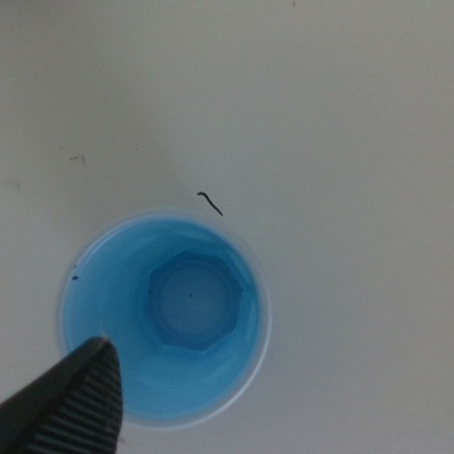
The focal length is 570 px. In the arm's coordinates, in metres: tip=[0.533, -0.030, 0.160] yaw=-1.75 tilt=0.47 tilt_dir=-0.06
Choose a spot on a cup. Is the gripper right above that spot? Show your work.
Cup: pixel (164, 319)
Going straight down, the gripper lands at: (297, 326)
Error right in the image: about -0.065 m
Error up in the image: about 0.002 m
Image right, in the arm's axes = (cos(yaw), sin(yaw)) = (cos(-1.75), sin(-1.75)) = (-0.178, -0.984)
Image up, in the arm's axes = (-sin(yaw), cos(yaw)) = (0.984, -0.178)
Move = error right * image right + error up * image up = -0.065 * (-0.178, -0.984) + 0.002 * (0.984, -0.178) = (0.014, 0.064) m
Target = tip + move = (0.533, -0.030) + (0.014, 0.064) = (0.547, 0.034) m
Length of the move = sqrt(0.014^2 + 0.064^2) = 0.066 m
Lined up (within 0.02 m)? 0.066 >= 0.02, so no
